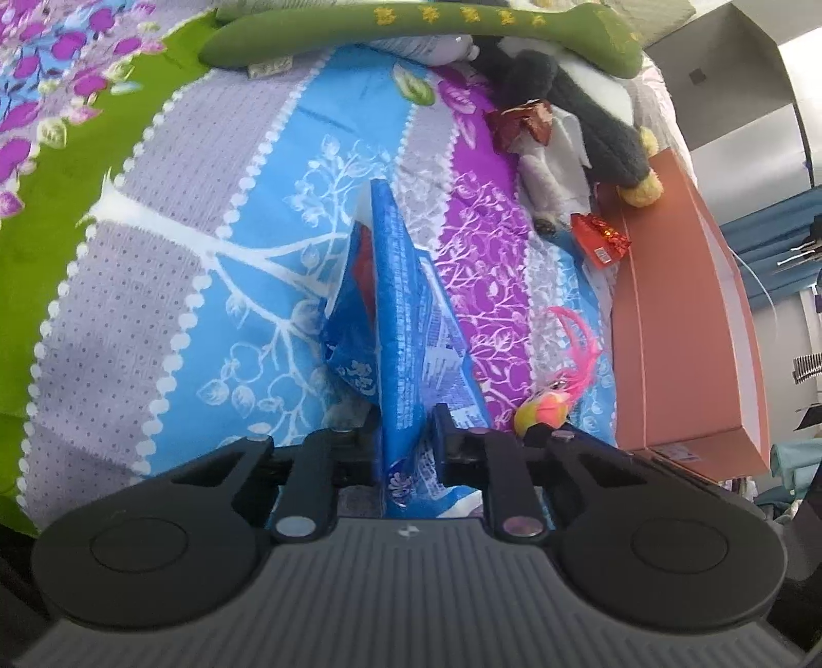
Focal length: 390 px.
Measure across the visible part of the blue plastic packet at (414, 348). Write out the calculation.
True span ≈ 5.4 cm
Edges: (342, 377), (460, 331)
Apparent span = sqrt((460 - 342)^2 + (377 - 331)^2) = 127 px
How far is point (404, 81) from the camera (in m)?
0.266
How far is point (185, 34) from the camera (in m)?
0.168
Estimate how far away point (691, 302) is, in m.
0.277
